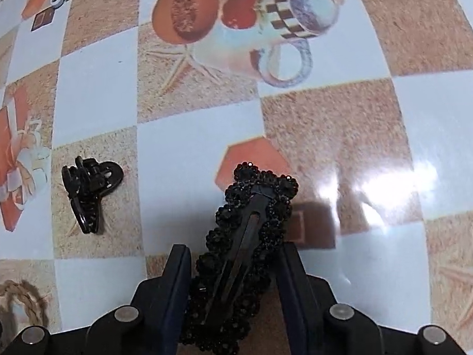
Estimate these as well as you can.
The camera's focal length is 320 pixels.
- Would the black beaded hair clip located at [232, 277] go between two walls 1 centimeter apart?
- No.
